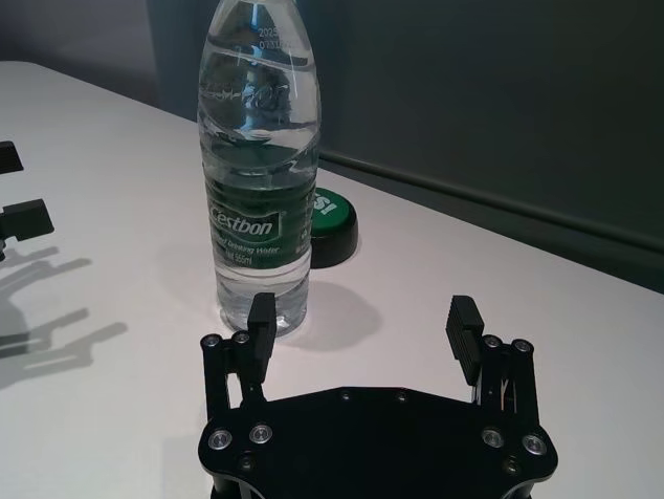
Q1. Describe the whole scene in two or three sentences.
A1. A clear plastic water bottle with a green label stands on a white surface, with a low round black object with a green top partly hidden behind it. A black two-fingered gripper reaches in from the bottom of the view, and parts of another dark device show at the left edge along with shadows on the surface. The background is a dark, greenish panel.

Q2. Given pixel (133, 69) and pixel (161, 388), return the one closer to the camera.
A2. pixel (161, 388)

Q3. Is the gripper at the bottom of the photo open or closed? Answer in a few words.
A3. It is open.

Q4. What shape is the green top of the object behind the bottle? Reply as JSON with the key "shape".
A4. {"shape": "round"}

